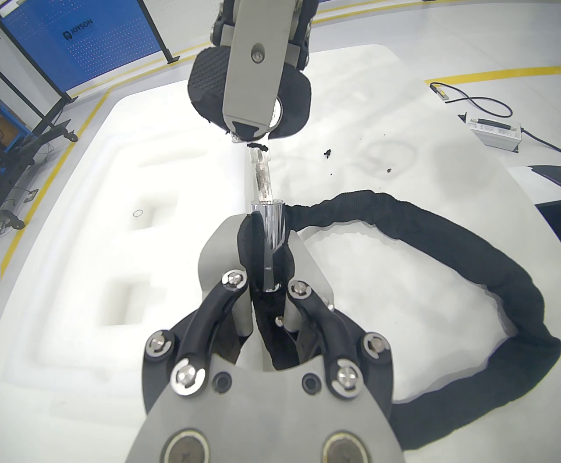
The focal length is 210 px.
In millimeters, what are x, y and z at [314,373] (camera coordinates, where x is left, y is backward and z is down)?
(-14, -61, 41)

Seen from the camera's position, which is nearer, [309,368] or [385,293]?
[309,368]

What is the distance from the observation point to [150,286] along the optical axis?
0.17m

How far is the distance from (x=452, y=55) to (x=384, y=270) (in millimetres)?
2222

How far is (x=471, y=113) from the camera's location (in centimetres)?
105.5

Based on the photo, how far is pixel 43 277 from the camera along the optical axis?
182 mm

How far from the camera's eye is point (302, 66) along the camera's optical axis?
0.10 meters

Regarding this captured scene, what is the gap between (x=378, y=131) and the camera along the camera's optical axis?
0.27 m

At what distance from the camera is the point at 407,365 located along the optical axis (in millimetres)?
141

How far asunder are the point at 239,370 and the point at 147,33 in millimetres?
3312

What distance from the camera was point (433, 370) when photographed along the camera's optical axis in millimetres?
136

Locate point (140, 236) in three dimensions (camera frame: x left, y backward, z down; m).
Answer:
(0.123, -0.199, 0.001)

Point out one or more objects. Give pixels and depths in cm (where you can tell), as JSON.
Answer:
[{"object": "chrome lock cylinder", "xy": [272, 226], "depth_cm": 11.6}, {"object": "small ring", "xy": [137, 213]}, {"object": "silver key blade", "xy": [263, 178], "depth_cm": 11.6}, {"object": "black sleeved cable", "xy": [455, 245]}]

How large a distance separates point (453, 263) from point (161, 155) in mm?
327

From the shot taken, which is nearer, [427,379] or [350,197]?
[427,379]

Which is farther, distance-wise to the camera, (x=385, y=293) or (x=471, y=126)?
(x=471, y=126)

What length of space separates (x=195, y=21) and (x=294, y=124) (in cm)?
311.7

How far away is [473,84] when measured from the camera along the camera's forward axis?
117.8cm
